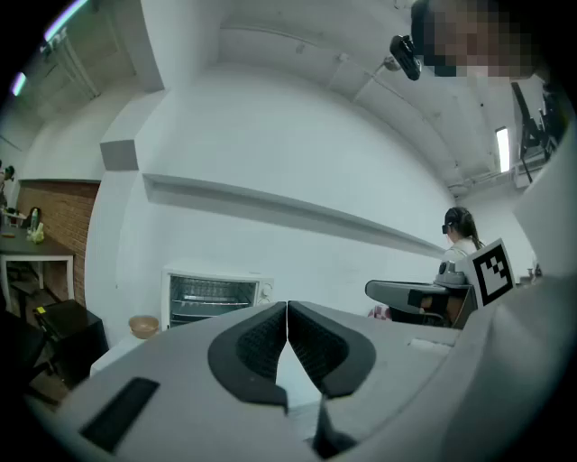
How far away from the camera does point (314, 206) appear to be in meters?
0.929

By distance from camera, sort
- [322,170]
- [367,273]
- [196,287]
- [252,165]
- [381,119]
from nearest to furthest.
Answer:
1. [196,287]
2. [252,165]
3. [322,170]
4. [367,273]
5. [381,119]

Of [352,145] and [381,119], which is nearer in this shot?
[352,145]

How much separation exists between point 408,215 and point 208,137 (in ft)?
6.437

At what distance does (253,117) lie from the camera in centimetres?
82.9

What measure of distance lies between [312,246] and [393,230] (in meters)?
0.874

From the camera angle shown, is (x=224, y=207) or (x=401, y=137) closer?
(x=224, y=207)

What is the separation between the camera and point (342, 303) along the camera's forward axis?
1.015m

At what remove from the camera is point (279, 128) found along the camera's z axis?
87.8cm

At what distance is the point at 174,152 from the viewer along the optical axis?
0.656m

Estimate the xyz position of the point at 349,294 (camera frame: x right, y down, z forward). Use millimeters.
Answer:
(516, 526, 1045)

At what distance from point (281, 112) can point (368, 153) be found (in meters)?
0.901

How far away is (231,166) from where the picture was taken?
2.475 ft

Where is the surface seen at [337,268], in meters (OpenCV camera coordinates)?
(0.396, 0.288, 1.047)

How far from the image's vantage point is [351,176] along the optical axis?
3.314ft

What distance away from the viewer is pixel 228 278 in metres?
0.451

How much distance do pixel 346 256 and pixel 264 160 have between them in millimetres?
969
